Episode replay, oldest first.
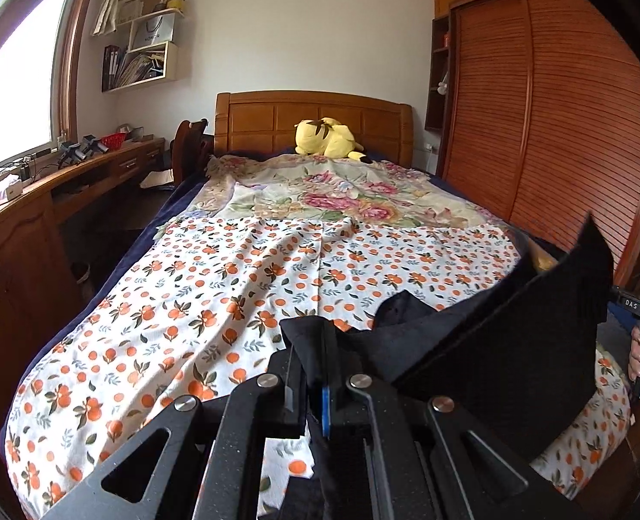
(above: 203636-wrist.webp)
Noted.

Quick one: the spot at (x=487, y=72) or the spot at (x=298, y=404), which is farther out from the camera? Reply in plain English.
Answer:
The spot at (x=487, y=72) is further away.
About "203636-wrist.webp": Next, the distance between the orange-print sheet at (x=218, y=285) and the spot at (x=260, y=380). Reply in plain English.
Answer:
Roughly 46.5 centimetres in a straight line.
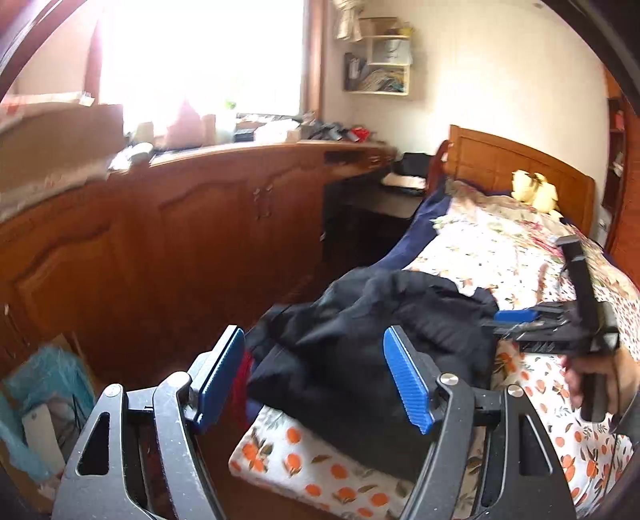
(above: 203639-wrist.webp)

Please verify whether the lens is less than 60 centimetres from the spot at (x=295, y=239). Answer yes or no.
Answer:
no
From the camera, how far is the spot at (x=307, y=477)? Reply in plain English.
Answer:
Around 20.3 centimetres.
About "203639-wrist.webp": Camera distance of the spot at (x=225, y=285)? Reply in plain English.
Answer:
Close to 73.0 centimetres.
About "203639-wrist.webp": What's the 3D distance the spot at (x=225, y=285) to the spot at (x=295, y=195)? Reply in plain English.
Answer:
Roughly 42.2 centimetres.
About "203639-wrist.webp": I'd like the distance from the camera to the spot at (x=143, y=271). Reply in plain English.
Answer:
Estimated at 46.6 centimetres.
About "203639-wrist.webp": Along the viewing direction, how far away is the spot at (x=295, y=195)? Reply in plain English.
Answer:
Estimated at 89.2 centimetres.
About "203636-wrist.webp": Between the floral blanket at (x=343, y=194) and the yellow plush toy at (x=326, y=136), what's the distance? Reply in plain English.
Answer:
Best guess: 57.4 centimetres.
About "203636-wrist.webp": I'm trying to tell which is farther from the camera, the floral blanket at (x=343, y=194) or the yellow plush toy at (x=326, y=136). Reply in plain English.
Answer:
the yellow plush toy
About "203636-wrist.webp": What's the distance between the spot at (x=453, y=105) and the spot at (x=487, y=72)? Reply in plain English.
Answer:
approx 36.5 centimetres
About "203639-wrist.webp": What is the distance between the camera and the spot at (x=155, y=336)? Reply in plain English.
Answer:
It's 53.8 centimetres away.
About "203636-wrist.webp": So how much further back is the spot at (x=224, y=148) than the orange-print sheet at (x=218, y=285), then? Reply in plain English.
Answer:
by 102.3 centimetres
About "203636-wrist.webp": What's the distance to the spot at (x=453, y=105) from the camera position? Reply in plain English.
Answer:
Depth: 130.7 centimetres.
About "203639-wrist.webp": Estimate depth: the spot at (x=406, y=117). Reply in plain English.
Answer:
Its depth is about 161.8 centimetres.
